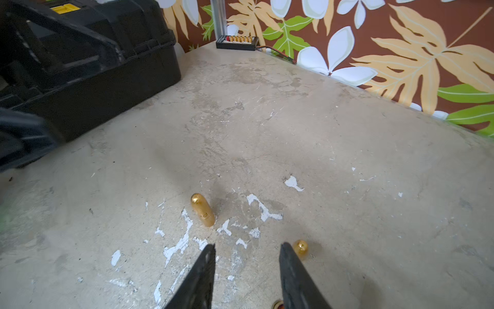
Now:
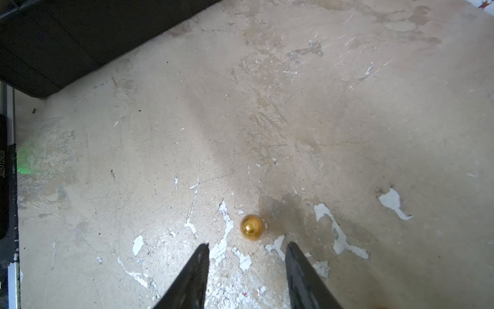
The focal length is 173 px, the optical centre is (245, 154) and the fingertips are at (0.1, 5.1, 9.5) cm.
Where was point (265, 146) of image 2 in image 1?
[211, 167]
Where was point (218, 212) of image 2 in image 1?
[181, 217]
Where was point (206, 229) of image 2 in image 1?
[172, 231]
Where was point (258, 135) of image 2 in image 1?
[206, 161]
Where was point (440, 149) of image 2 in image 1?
[314, 149]
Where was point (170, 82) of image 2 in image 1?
[138, 139]
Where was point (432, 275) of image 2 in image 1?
[318, 217]
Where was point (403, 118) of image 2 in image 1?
[293, 136]
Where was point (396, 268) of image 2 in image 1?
[298, 220]
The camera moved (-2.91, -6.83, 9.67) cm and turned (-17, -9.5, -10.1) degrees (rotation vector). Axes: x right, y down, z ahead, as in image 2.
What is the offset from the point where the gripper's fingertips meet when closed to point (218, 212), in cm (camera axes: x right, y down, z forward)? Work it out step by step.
In image 1: (181, 217)
Lens distortion: small
With the camera's turn undone = (181, 217) rotated by (17, 9.5, 10.1) degrees = (210, 153)
Disparity in y = 153 − 212 = -59 px
Pixels from centre = 153 − 154 = -1 px
Depth = (focal length × move down − pixels from centre × move ahead) ÷ disparity = (173 × (-6.83) − (-1) × 9.67) ÷ (-59) = (-1181.59 − (-9.67)) ÷ (-59) = -1171.92 ÷ (-59) = 19.9 cm
Right of the camera ≈ -3.2 cm
Down from the camera ≈ 6.2 cm
Offset = (right, down, depth) − fingertips = (-3.2, 6.2, 19.9) − (0.1, 5.1, 9.5) = (-3.3, 1.1, 10.4) cm
Is that point where the fingertips would close? no
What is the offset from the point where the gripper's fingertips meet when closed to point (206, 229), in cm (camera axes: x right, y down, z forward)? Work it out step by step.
In image 1: (172, 231)
Lens distortion: small
With the camera's turn undone = (172, 231) rotated by (17, 9.5, 10.1) degrees = (201, 163)
Disparity in y = 163 − 229 = -66 px
Pixels from centre = 163 − 154 = 9 px
Depth = (focal length × move down − pixels from centre × move ahead) ÷ disparity = (173 × (-6.83) − 9 × 9.67) ÷ (-66) = (-1181.59 − 87.03) ÷ (-66) = -1268.62 ÷ (-66) = 19.2 cm
Right of the camera ≈ -4.3 cm
Down from the camera ≈ 7.8 cm
Offset = (right, down, depth) − fingertips = (-4.3, 7.8, 19.2) − (0.1, 5.1, 9.5) = (-4.4, 2.7, 9.7) cm
Is that point where the fingertips would close? no
